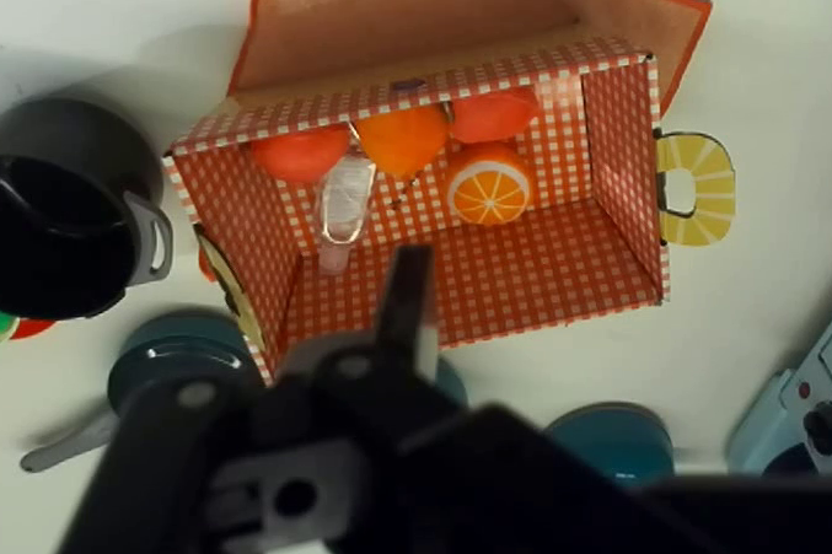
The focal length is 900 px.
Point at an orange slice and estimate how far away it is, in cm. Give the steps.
Location: (490, 172)
Edge pixels: (447, 184), (533, 184)
Size in the image = 533 - 447 = 86 px
Actual size ≈ 5.4 cm
Distance = focal length · actual size / size in the image = 900 · 5.4 / 86 = 56.5 cm
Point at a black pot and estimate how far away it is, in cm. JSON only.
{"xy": [37, 221], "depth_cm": 57.9}
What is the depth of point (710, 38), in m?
0.584
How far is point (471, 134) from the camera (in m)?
0.547
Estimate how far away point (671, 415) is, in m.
0.782
